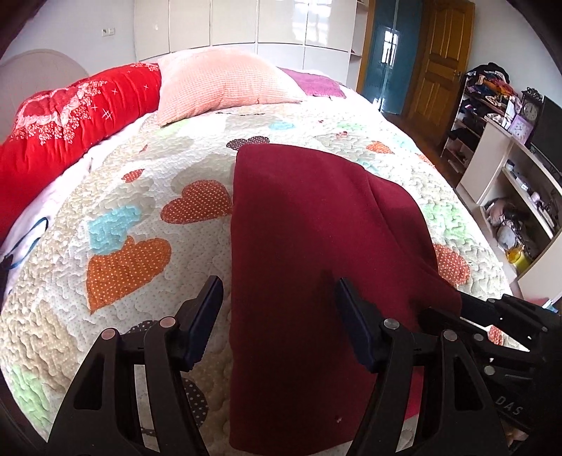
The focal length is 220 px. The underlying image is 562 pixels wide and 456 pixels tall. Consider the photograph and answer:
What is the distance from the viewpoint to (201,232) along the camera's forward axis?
22.2cm

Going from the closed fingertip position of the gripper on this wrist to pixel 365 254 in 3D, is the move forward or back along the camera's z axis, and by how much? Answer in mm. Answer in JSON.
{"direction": "forward", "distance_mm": 20}

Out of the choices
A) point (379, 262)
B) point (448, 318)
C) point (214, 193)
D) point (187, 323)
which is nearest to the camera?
point (187, 323)

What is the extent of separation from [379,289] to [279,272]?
0.235ft

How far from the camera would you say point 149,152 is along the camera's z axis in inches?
14.03

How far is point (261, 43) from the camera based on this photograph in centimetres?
138.0

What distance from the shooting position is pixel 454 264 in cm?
20.1

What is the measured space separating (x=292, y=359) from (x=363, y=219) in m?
0.121

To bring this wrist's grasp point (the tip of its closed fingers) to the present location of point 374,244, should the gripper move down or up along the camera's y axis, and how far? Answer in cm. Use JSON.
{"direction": "up", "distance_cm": 2.3}

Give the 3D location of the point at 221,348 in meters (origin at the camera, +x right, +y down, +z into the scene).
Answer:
(-0.043, 0.091, 0.144)

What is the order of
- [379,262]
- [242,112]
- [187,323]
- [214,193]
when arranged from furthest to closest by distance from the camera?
1. [242,112]
2. [214,193]
3. [379,262]
4. [187,323]

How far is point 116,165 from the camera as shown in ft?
1.074

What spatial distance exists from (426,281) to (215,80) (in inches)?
22.00

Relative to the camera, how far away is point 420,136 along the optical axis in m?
2.060

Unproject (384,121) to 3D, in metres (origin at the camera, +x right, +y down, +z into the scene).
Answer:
(0.320, -0.325, 0.534)

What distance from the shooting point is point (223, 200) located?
26.1cm

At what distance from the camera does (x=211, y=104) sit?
46.2cm

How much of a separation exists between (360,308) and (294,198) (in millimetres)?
112

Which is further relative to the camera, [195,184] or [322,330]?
[195,184]

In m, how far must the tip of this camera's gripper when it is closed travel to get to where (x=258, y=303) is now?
0.016

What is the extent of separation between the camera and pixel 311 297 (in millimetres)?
130

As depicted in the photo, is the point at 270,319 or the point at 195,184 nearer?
the point at 270,319

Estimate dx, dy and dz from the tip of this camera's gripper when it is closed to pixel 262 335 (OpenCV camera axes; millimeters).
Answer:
(-9, 27, -15)

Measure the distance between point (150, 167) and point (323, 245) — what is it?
0.324 m

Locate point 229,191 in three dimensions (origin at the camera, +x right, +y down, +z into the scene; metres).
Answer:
(-0.063, -0.049, 0.273)

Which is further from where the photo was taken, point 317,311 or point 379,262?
point 379,262

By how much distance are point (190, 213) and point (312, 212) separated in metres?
0.148
